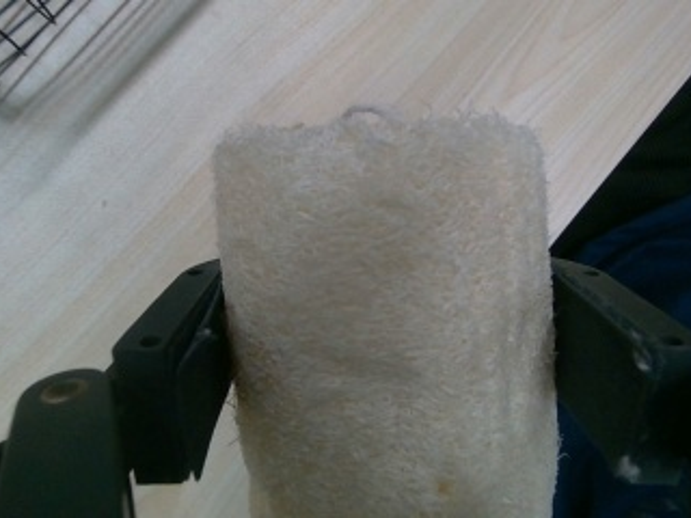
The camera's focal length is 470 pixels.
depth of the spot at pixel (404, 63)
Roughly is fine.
About 19 cm from the camera.
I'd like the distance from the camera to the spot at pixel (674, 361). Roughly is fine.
Looks like 6 cm.
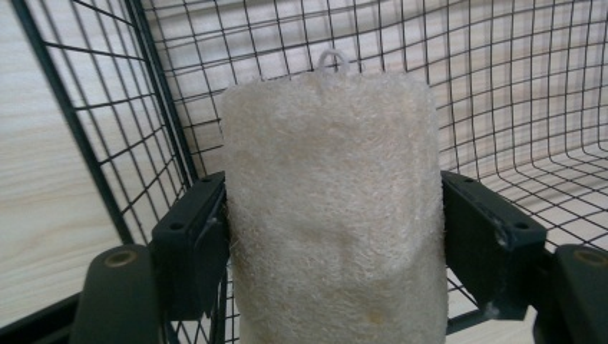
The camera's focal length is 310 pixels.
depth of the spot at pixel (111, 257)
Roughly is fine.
About 6 cm from the camera.
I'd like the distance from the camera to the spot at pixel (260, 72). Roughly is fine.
Looks like 15 cm.
